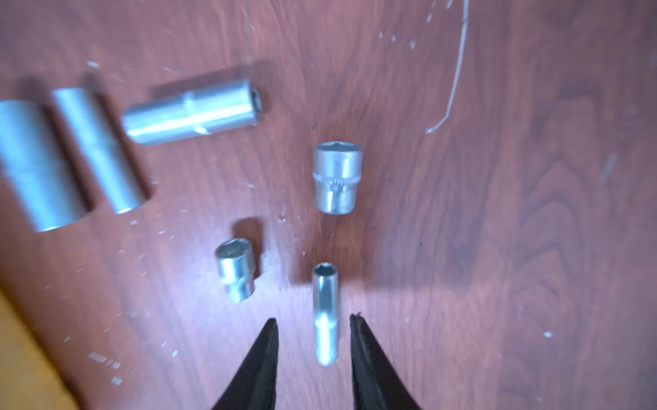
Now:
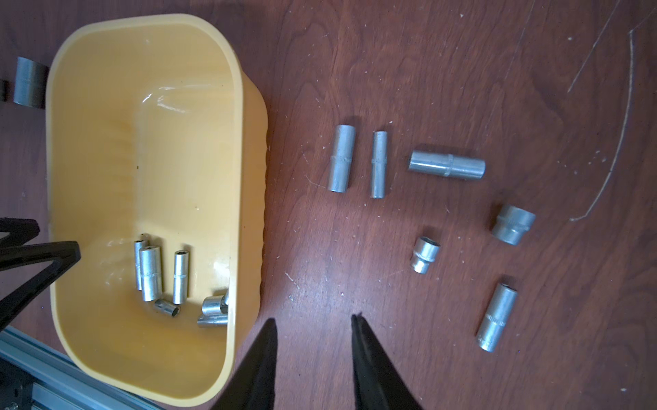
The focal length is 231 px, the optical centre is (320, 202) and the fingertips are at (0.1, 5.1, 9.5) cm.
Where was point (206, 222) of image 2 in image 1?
out of view
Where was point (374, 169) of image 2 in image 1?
[94, 164]
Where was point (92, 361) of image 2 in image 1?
out of view
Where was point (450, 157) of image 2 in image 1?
[189, 99]
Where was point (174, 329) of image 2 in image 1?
out of view
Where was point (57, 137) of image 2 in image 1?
out of view
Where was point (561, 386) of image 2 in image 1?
[475, 357]
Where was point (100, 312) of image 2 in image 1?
out of view
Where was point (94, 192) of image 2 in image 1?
out of view
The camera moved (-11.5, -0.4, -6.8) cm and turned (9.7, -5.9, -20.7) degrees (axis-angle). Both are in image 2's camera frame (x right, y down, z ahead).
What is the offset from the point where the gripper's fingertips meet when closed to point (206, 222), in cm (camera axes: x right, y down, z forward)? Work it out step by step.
Same point in image 1: out of view, so can't triangulate
Depth by eye ≈ 21.5 cm
Right of the camera = (x - centre x) · depth / focal length = (206 - 320) · 21.5 / 231 = -10.6 cm
Down from the camera = (y - centre y) · depth / focal length = (222 - 202) · 21.5 / 231 = 1.9 cm
Offset = (right, down, depth) - fingertips = (-10.6, 1.9, 21.5) - (0.1, 5.1, 9.5) = (-10.7, -3.2, 12.0) cm
Between the fingers? no
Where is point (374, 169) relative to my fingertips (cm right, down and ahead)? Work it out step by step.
Same point in image 1: (94, 164)
Lens distortion: small
Without the rotation = (94, 164) rotated by (-9.7, 5.9, 20.7) degrees = (161, 140)
Parallax in x = 161 - 374 = -213 px
Pixels from centre = 161 - 320 = -159 px
Depth = (focal length · move right - pixels from centre · move ahead) / parallax = (231 · (-11.5) - (-159) · (-6.8)) / (-213) = (-2656.5 - 1081.2) / (-213) = -3737.7 / (-213) = 17.5 cm
Right of the camera = (x - centre x) · depth / focal length = (374 - 320) · 17.5 / 231 = 4.1 cm
Down from the camera = (y - centre y) · depth / focal length = (169 - 202) · 17.5 / 231 = -2.5 cm
Offset = (right, down, depth) - fingertips = (4.1, -2.5, 17.5) - (0.1, 5.1, 9.5) = (4.0, -7.6, 8.0) cm
Between the fingers? no
